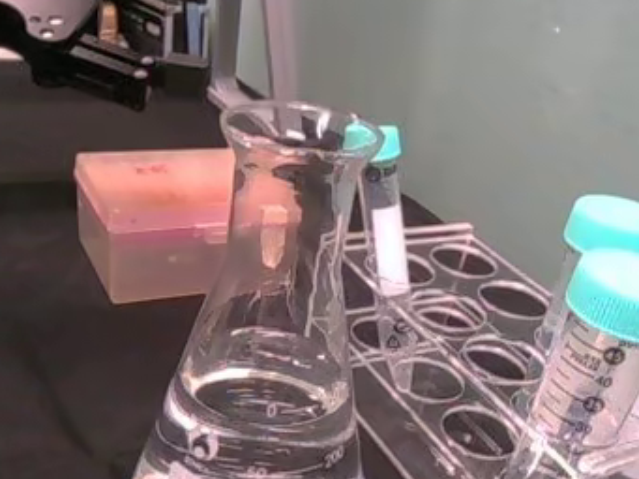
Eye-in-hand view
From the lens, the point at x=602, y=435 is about 9 inches away.
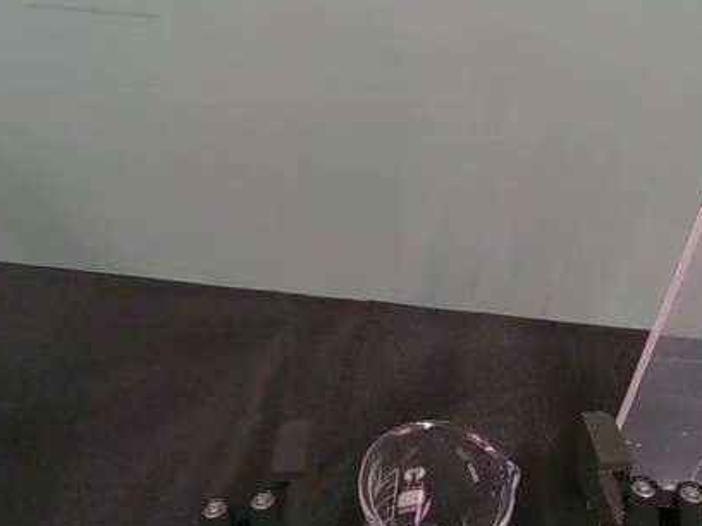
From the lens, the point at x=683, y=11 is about 20 inches away.
